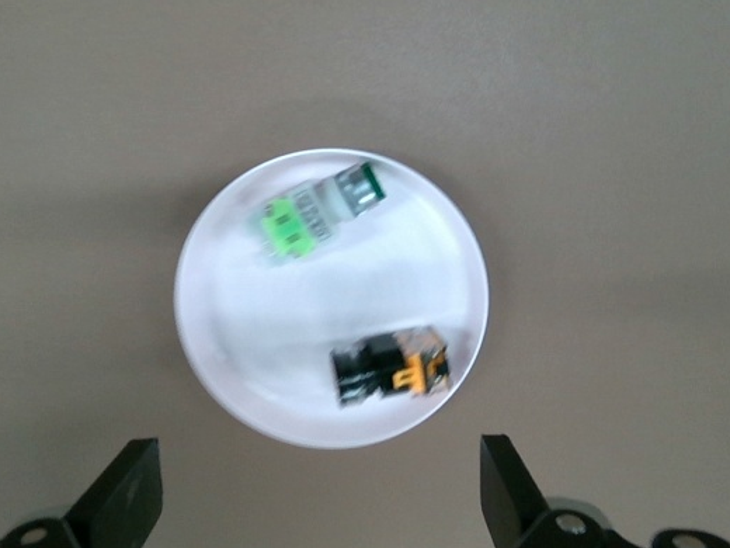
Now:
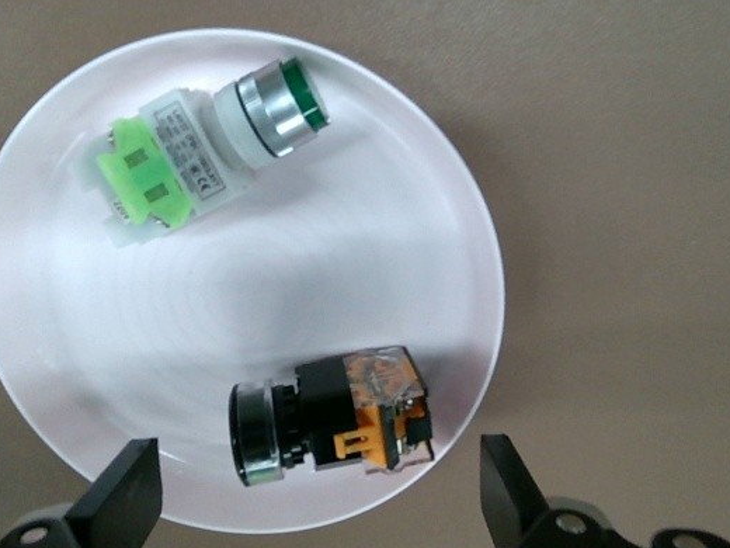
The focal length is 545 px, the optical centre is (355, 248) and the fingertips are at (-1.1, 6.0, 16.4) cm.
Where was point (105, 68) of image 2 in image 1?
[263, 170]
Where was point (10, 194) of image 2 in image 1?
[205, 240]
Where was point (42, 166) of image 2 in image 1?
[224, 224]
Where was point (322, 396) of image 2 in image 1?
[383, 352]
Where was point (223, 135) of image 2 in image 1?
[331, 206]
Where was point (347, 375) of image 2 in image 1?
[397, 342]
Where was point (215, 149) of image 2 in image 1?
[326, 213]
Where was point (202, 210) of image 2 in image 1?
[318, 247]
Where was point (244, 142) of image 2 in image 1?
[341, 209]
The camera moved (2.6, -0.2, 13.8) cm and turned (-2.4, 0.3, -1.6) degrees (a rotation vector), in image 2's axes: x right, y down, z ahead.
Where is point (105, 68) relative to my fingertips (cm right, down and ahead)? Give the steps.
In image 1: (263, 170)
Lens distortion: small
With the camera's turn undone = (263, 170) rotated by (2.4, -0.3, 1.6) degrees = (262, 144)
Shift in x = 262 - 105 = 157 px
Pixels from centre = 262 - 355 = -93 px
Depth = (focal length · move right - pixels from centre · move ahead) / shift = (545 · 2.6 - (-93) · 13.8) / 157 = (1417 - (-1283.4)) / 157 = 2700.4 / 157 = 17.2 cm
Right of the camera = (x - centre x) · depth / focal length = (105 - 355) · 17.2 / 545 = -7.9 cm
Down from the camera = (y - centre y) · depth / focal length = (68 - 248) · 17.2 / 545 = -5.7 cm
Offset = (right, down, depth) - fingertips = (-7.9, -5.7, 17.2) - (-1.1, 6.0, 16.4) = (-6.8, -11.7, 0.8) cm
Would closing now pinch that exact spot? no
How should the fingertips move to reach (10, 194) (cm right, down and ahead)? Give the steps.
In image 1: (205, 240)
Lens distortion: small
With the camera's turn undone = (205, 240) rotated by (2.4, -0.3, 1.6) degrees = (202, 213)
Shift in x = 202 - 10 = 192 px
Pixels from centre = 202 - 355 = -153 px
Depth = (focal length · move right - pixels from centre · move ahead) / shift = (545 · 2.6 - (-153) · 13.8) / 192 = (1417 - (-2111.4)) / 192 = 3528.4 / 192 = 18.4 cm
Right of the camera ≈ -11.8 cm
Down from the camera ≈ -1.8 cm
Offset = (right, down, depth) - fingertips = (-11.8, -1.8, 18.4) - (-1.1, 6.0, 16.4) = (-10.7, -7.8, 2.0) cm
Would closing now pinch that exact spot? no
